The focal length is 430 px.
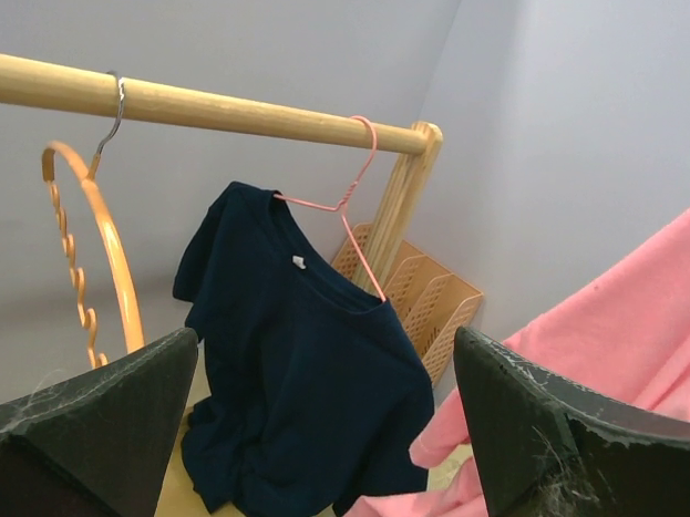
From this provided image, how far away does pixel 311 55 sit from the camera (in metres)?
0.735

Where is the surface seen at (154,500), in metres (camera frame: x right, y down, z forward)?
(-0.051, 0.065, 0.114)

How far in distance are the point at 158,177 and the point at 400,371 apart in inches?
18.72

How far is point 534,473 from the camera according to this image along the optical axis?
0.279 ft

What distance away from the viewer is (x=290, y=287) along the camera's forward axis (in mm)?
557

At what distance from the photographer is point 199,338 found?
0.696 meters

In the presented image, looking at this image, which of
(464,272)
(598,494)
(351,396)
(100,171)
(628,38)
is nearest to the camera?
(598,494)

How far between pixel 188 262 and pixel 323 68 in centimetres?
41.1

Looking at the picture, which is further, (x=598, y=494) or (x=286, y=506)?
(x=286, y=506)

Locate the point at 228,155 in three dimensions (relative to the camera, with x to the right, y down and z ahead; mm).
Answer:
(-196, -174, 730)

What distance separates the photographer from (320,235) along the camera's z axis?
3.224 feet

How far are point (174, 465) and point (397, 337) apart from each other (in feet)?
1.445

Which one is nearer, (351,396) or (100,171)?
(351,396)

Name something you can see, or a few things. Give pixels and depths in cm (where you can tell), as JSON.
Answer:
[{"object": "navy t-shirt", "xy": [299, 382], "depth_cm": 56.1}, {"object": "orange wavy hanger", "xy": [116, 260]}, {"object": "tan file organiser", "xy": [428, 304], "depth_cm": 94.1}, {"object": "pink wire hanger", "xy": [345, 200]}]

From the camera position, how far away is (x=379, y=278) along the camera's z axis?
59.9 centimetres

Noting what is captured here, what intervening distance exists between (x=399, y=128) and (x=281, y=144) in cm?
35.5

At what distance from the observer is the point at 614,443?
0.198ft

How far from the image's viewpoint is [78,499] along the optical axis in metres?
0.082
